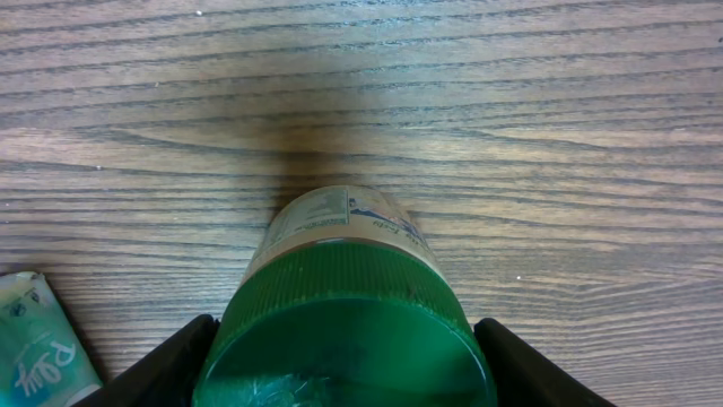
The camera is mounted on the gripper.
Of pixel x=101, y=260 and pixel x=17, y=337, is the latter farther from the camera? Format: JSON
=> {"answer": false}
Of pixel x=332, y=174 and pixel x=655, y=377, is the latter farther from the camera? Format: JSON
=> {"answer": true}
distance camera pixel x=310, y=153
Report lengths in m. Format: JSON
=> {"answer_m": 0.145}
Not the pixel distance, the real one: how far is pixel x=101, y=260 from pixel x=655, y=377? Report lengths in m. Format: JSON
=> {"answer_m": 0.279}
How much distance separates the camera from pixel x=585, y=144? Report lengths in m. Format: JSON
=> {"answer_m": 0.154}
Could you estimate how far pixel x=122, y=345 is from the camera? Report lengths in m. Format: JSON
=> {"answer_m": 0.162}
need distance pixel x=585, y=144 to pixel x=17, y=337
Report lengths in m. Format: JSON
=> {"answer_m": 0.231}
